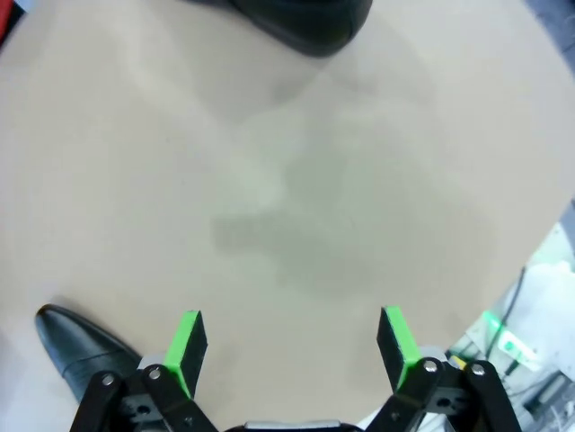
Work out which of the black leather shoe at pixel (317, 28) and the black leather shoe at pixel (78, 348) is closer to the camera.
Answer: The black leather shoe at pixel (317, 28)
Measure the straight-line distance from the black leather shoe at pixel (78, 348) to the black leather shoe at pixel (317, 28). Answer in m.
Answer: 0.344 m
